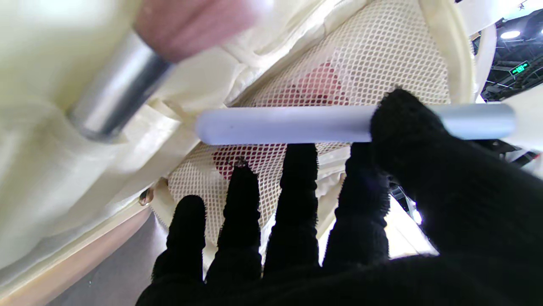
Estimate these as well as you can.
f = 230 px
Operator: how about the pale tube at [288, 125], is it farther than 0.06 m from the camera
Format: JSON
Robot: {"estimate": true}
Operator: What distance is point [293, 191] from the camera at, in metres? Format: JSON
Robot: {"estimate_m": 0.118}
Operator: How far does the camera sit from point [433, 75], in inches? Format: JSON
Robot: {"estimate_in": 5.9}
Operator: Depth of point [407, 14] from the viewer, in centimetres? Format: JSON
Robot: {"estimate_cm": 14.3}
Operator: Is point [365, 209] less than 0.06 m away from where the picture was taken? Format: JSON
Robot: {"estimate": false}
